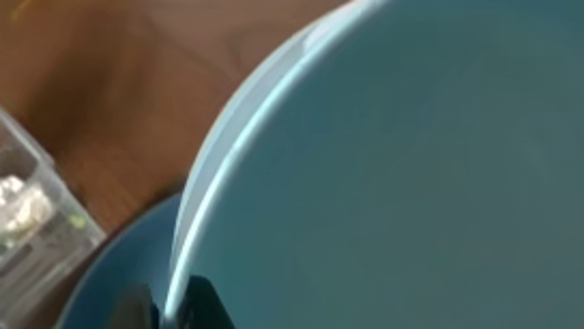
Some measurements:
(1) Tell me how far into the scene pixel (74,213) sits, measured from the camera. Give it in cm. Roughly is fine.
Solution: 51
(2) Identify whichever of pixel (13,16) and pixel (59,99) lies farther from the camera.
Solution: pixel (13,16)
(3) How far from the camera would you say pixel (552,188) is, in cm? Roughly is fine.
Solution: 15
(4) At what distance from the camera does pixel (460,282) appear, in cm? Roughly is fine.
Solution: 15
